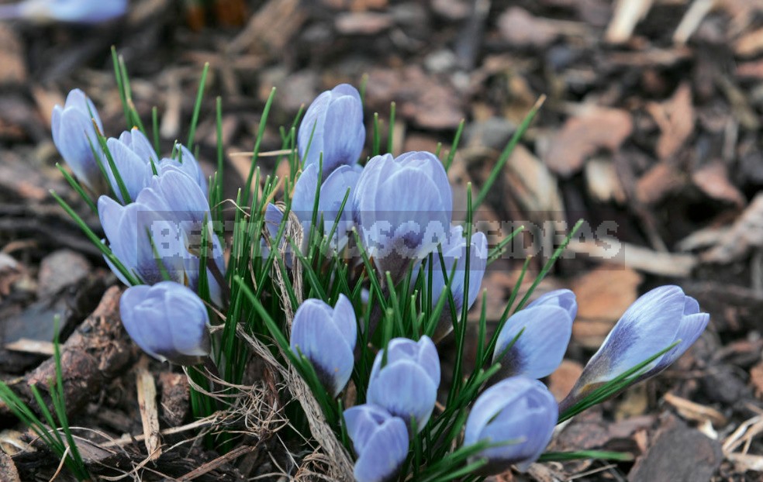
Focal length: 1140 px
Query: Estimate the camera's range to the point at (669, 327).
[a] 322 millimetres
[b] 550 millimetres
[c] 939 millimetres
Result: a
Query: Check if the crocus flower located at (643, 339) is closer to camera than the wood chip located at (636, 256).
[a] No
[b] Yes
Result: b
Query: Find the real distance, not the image one, between the wood chip located at (636, 256) and the crocus flower located at (643, 339).
[a] 423 millimetres
[b] 211 millimetres
Result: b
Query: For this image, determine the depth of the point at (543, 352).
[a] 323 millimetres
[b] 165 millimetres
Result: a
Query: Give me the depth of the point at (625, 93).
[a] 393 millimetres
[b] 964 millimetres
[c] 616 millimetres
Result: c
Query: distance camera the point at (132, 55)
[a] 1313 millimetres
[b] 634 millimetres
Result: b
Query: what's the real distance the point at (625, 93) to the point at (132, 55)
[a] 52 millimetres
[b] 271 millimetres
[c] 90 millimetres
[d] 157 millimetres
Result: b
